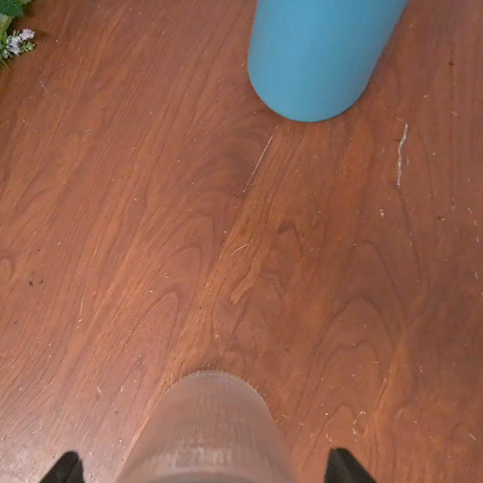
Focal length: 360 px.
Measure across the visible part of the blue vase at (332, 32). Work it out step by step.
Actual size: about 8.8 cm
Edge pixels: (254, 19), (386, 42)
Size in the image = sqrt((386 - 254)^2 + (42 - 19)^2) = 134 px
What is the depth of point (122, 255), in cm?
28.6
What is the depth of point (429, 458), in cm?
24.4
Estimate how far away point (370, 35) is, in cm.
22.0
